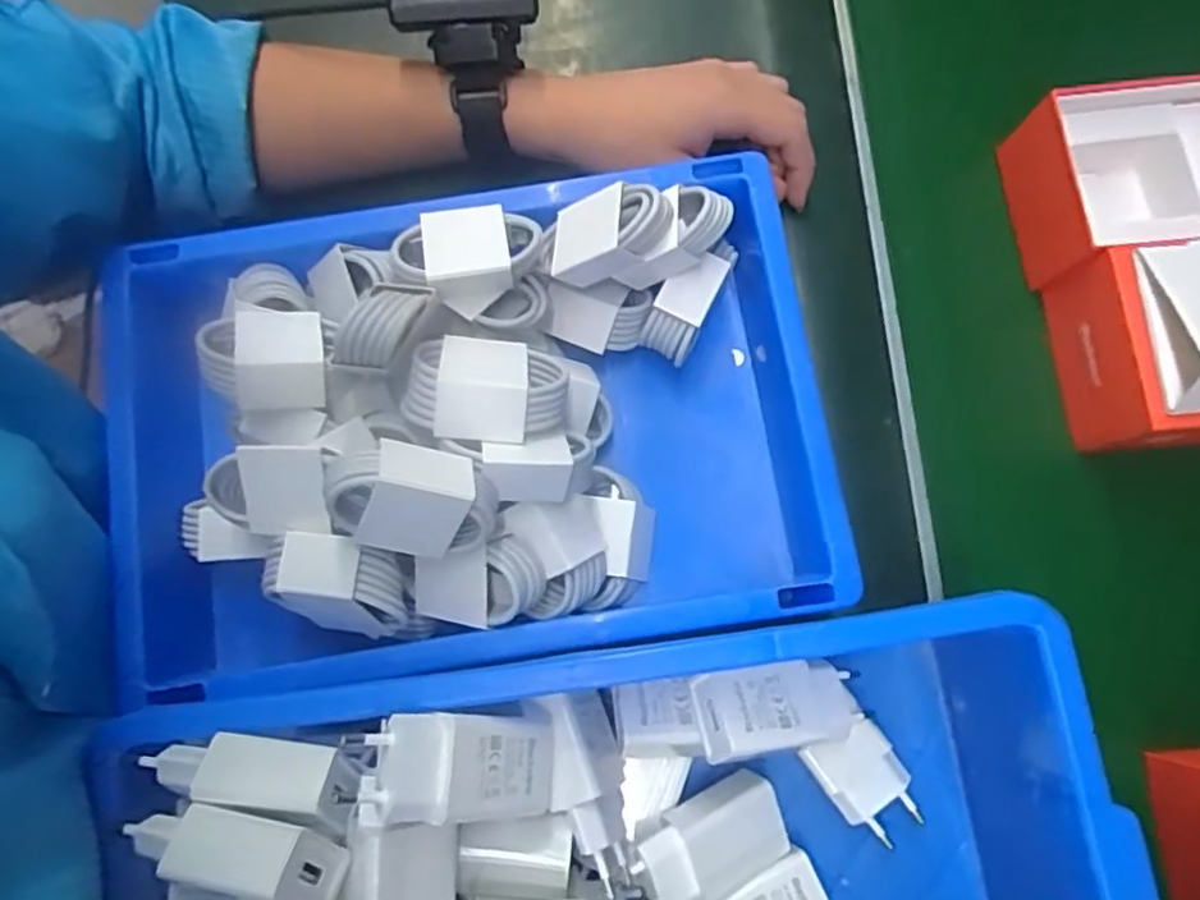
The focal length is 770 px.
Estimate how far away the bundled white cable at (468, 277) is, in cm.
34.5
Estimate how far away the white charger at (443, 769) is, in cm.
28.2
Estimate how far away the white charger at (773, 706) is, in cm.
32.7
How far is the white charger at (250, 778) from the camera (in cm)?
27.5
